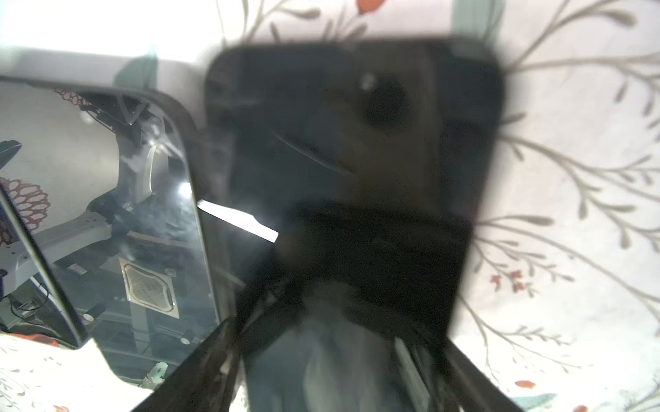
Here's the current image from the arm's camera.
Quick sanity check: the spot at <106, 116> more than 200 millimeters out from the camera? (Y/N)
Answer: N
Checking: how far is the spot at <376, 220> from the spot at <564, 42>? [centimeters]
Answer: 6.2 centimeters or so.
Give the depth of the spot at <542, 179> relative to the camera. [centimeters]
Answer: 6.7 centimeters or so.
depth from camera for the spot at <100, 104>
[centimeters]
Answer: Its depth is about 6.8 centimeters.
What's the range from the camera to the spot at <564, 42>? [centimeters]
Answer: Roughly 5.4 centimeters.
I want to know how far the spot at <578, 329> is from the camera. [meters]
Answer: Its depth is about 0.087 meters.
